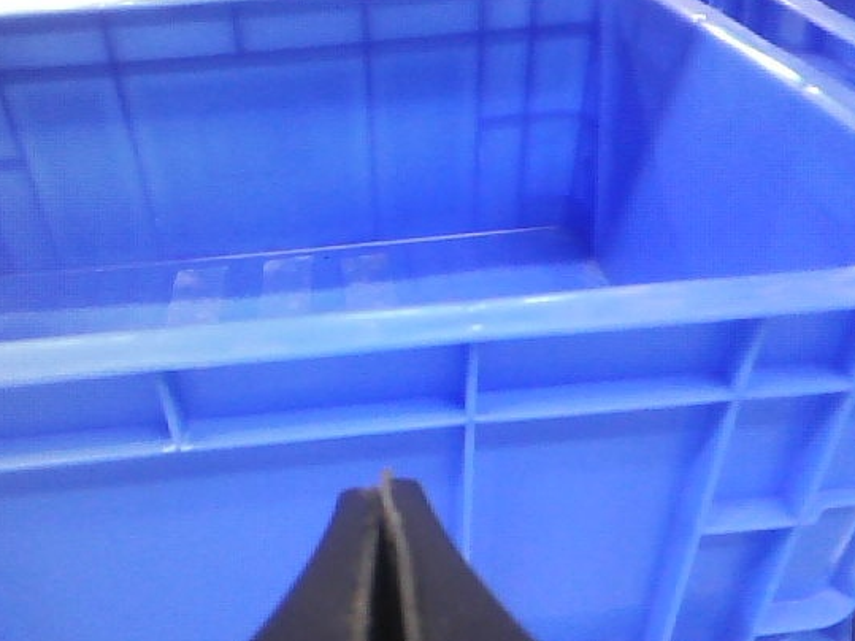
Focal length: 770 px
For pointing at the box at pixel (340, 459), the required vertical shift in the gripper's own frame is down.
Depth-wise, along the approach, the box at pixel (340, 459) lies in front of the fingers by 6.3 cm.
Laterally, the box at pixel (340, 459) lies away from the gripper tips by 0.9 cm to the left.
